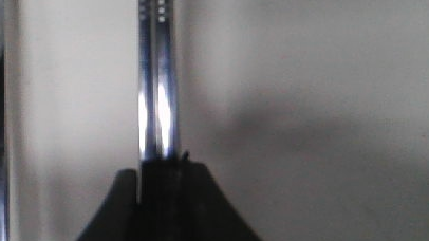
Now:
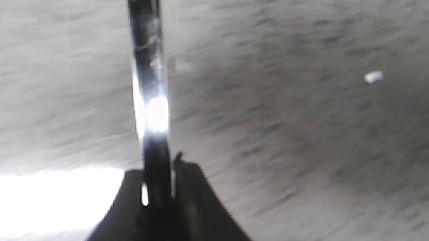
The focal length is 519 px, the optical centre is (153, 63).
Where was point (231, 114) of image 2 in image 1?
out of view
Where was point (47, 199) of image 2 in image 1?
out of view
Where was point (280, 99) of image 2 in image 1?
out of view
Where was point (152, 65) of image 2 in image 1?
moved
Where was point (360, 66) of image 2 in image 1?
out of view
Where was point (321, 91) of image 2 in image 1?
out of view
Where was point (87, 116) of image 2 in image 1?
out of view
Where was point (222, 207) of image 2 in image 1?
on the gripper
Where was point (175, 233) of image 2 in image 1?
on the gripper
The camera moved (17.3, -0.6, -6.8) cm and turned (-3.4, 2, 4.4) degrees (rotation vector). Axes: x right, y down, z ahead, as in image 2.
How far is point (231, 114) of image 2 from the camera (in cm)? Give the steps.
Match in image 1: out of view, so can't triangulate
Estimated depth ≈ 18.9 cm
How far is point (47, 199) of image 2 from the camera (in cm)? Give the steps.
Match in image 1: out of view, so can't triangulate
Estimated depth ≈ 19.8 cm
